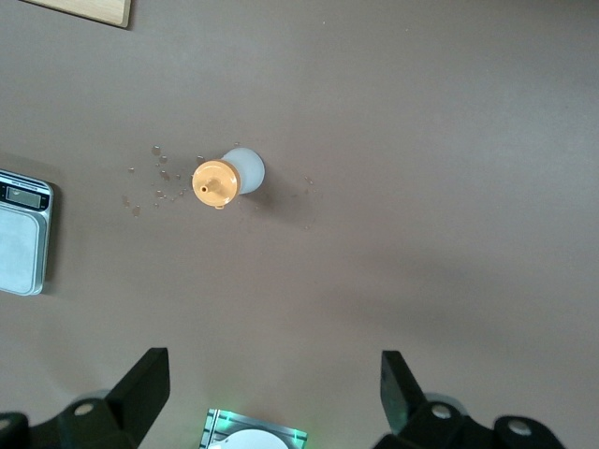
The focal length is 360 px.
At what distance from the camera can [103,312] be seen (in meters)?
0.649

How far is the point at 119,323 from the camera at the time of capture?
652 mm

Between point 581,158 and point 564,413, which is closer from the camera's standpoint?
point 581,158

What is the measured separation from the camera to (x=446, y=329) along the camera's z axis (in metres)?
0.627

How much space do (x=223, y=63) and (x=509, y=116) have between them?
1.431 feet

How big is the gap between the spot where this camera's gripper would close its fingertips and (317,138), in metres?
0.441

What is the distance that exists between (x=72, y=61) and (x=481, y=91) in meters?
0.617

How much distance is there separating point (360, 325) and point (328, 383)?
0.132 metres

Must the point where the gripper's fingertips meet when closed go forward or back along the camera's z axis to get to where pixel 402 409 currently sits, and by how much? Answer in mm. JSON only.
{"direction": "back", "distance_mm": 47}

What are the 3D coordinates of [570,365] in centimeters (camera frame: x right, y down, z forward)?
(47.3, 24.6, 63.3)

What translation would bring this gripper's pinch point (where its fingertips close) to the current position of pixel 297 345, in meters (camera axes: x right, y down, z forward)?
(0.002, 0.154, 0.484)

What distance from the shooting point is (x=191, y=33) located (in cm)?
52.8

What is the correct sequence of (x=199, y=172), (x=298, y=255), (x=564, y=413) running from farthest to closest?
(x=564, y=413)
(x=298, y=255)
(x=199, y=172)

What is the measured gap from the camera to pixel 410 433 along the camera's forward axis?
0.094 meters

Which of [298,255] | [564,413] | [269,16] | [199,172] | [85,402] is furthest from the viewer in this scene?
[564,413]

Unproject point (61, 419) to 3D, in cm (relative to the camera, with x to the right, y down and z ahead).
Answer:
(-6.8, 5.5, 10.2)

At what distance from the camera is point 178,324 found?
64.8 cm

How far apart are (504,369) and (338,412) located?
310 mm

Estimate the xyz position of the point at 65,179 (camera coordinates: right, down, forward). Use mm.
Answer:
(-388, -78, 591)

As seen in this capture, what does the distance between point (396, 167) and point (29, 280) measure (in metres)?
0.628

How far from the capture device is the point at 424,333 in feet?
2.069

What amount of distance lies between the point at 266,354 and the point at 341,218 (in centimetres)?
28.5

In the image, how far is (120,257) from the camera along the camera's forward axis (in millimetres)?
621

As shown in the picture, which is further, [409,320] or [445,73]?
[409,320]

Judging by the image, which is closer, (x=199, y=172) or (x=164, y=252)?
(x=199, y=172)

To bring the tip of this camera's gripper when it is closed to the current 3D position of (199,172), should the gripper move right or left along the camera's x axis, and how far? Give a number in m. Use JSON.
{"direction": "left", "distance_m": 0.106}

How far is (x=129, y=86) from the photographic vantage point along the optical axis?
0.551 metres
